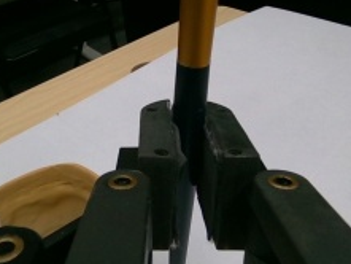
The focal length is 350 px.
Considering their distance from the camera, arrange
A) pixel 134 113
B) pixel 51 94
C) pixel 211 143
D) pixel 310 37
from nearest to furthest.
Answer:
1. pixel 211 143
2. pixel 134 113
3. pixel 51 94
4. pixel 310 37

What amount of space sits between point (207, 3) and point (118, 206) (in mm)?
49

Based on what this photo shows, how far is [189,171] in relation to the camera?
100 millimetres

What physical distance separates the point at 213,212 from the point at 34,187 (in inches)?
5.63

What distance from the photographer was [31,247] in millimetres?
59

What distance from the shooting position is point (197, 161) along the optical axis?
0.100 metres

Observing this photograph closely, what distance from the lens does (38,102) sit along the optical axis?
0.412 meters

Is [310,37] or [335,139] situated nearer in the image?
[335,139]

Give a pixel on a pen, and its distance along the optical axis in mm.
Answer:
(189,89), 91 mm

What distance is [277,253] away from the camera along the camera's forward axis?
0.212 ft

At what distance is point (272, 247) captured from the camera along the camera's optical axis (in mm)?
67

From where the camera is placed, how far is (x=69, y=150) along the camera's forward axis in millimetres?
317

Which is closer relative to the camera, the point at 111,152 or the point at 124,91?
the point at 111,152

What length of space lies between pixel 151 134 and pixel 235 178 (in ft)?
0.079

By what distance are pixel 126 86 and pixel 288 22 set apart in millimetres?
278

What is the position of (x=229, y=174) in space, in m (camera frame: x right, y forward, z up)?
(0.012, 0.081, -0.010)

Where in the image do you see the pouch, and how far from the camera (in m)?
(32,197), 0.196 m

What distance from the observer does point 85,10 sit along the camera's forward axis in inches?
46.63

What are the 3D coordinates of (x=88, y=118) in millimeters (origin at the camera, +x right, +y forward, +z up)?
(-91, 354, 14)
